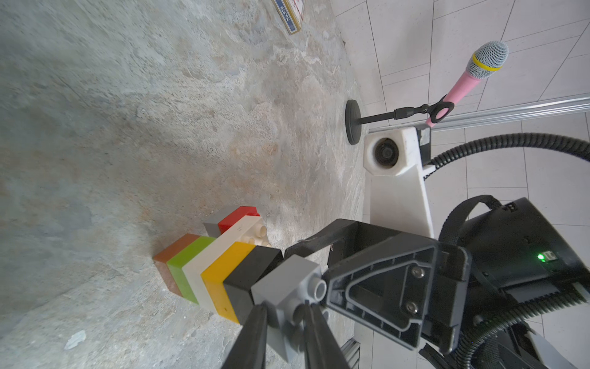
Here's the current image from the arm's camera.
From the hand's current position, the brown brick at x=174, y=252 is to the left.
From the look of it, the brown brick at x=174, y=252 is 144 millimeters from the camera.
